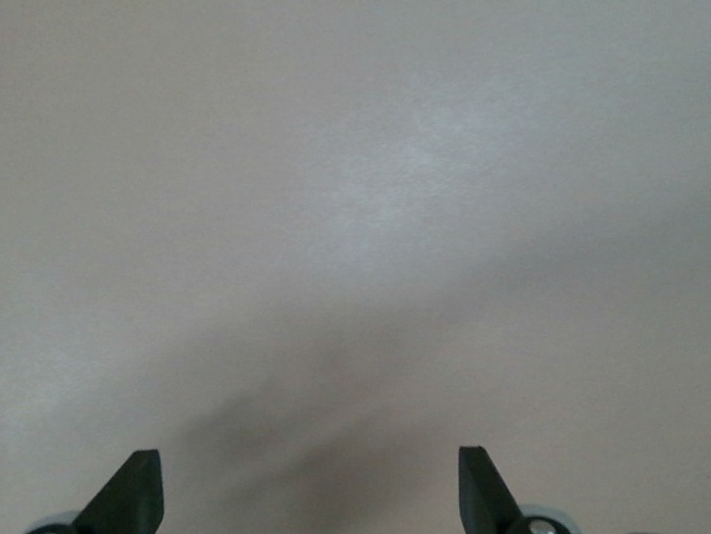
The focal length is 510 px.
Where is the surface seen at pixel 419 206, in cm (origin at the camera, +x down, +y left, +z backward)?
(-3.5, -3.7, -29.4)

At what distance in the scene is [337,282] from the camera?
0.296 m

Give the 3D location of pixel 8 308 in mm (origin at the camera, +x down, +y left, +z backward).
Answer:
(25, 210, -298)

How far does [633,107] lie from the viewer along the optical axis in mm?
293

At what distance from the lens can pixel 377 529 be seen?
0.982ft

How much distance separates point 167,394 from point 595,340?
25.5 cm

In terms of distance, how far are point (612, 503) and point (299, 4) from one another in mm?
346

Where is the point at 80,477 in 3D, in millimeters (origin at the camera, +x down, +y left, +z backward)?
(128, 167, -300)

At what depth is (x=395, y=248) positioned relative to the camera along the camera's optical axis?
0.295 meters

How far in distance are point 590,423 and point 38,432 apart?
0.331 m

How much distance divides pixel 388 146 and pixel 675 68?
17.0cm

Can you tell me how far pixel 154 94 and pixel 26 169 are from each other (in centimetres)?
8.9

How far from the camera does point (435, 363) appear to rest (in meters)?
0.296

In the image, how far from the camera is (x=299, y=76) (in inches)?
11.55

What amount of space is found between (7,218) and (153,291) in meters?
0.099

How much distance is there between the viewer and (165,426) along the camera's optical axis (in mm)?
299

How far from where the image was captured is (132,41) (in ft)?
0.962

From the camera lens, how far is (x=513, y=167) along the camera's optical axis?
0.964 feet
